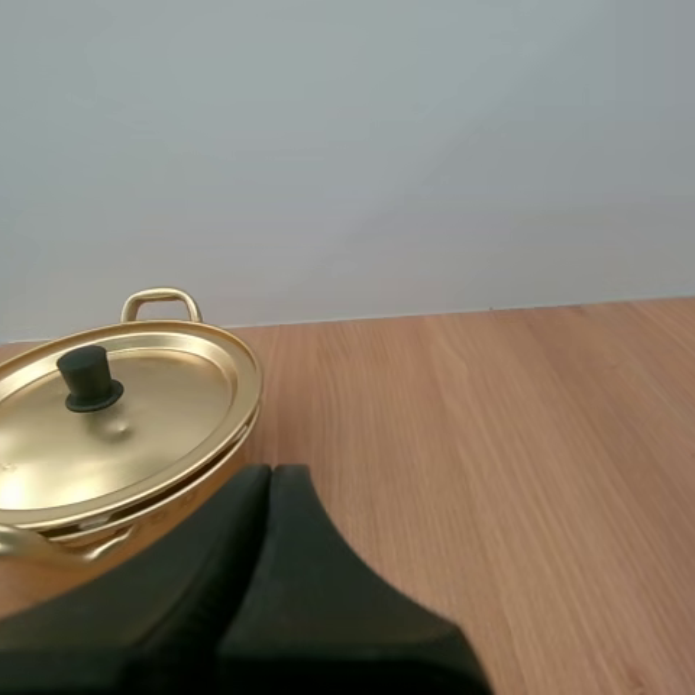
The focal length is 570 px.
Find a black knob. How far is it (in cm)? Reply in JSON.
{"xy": [89, 377], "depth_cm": 26.3}
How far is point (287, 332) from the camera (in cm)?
49.3
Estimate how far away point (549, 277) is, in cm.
48.6
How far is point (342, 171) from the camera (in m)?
0.44
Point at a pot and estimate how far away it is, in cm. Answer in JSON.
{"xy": [38, 451], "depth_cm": 25.2}
